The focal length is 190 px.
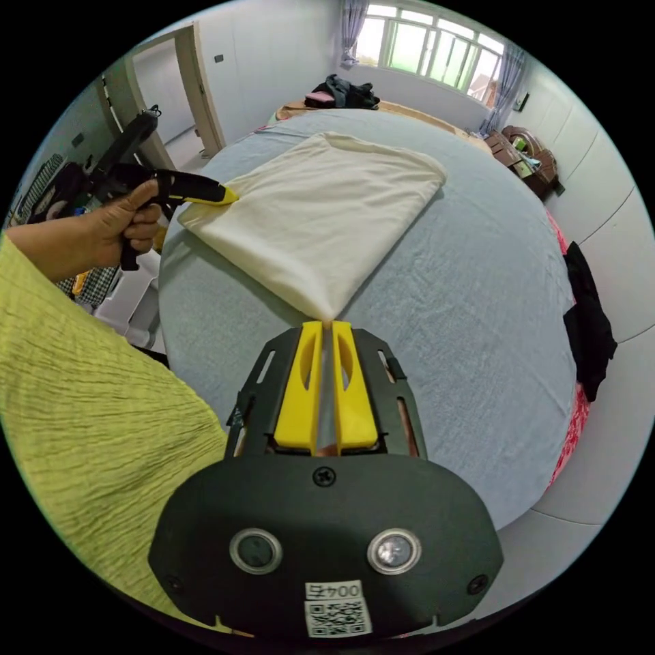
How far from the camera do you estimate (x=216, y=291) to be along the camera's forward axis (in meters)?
0.283

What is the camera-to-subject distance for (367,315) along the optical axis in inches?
11.21

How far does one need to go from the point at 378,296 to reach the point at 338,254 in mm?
93

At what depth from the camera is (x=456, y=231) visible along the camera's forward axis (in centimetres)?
35.6

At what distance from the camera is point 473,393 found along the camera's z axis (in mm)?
262

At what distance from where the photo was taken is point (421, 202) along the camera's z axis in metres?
0.340

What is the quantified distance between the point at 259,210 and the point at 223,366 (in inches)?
11.45

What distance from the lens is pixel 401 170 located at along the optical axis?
14.69 inches

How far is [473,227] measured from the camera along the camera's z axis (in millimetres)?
368

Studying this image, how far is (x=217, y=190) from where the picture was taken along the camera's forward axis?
0.270 meters

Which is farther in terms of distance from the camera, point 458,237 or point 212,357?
point 458,237

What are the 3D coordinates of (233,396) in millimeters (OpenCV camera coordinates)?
(-139, 90, 244)

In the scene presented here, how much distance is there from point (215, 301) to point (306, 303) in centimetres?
15.7

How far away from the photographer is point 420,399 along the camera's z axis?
258 millimetres

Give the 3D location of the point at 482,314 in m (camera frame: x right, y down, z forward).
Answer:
(0.295, -0.036, 0.302)

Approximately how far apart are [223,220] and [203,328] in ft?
0.705

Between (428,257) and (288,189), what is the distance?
0.315 m

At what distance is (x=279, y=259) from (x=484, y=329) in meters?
0.390

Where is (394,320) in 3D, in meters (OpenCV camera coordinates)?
(0.100, -0.021, 0.286)

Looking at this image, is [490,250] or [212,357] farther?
[490,250]
